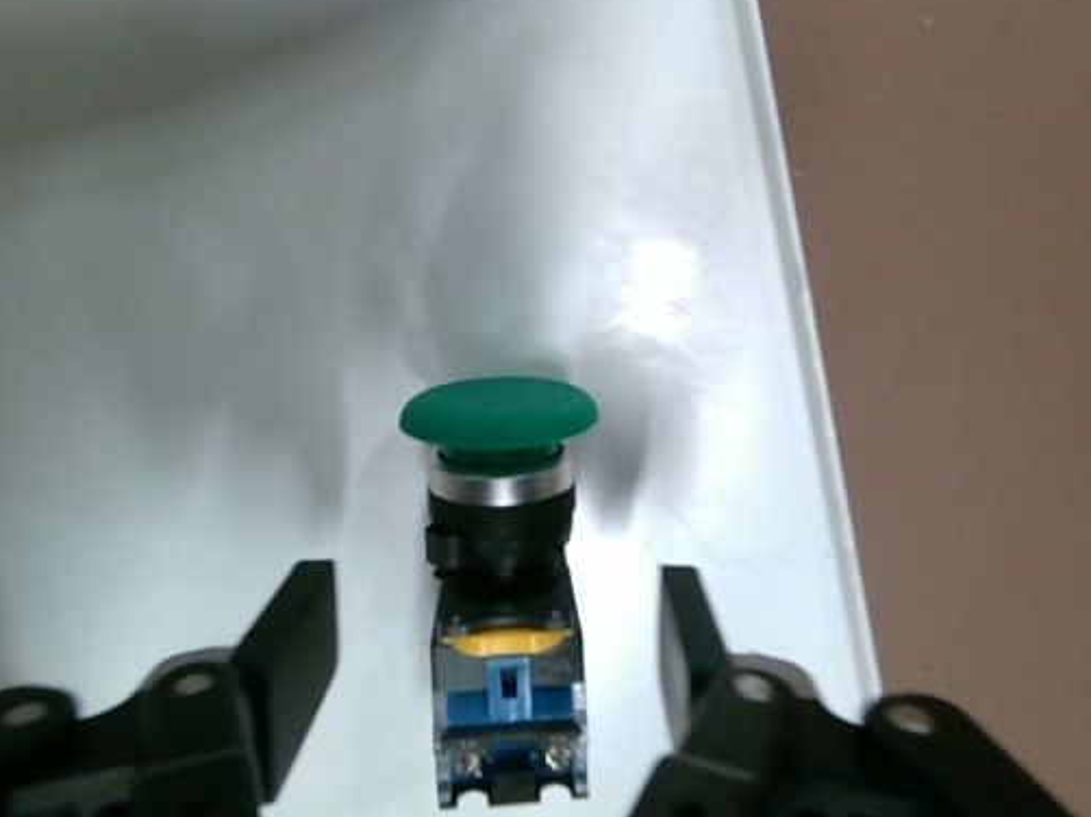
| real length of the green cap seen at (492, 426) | 4.1 centimeters |
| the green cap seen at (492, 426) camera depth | 17.5 centimeters |
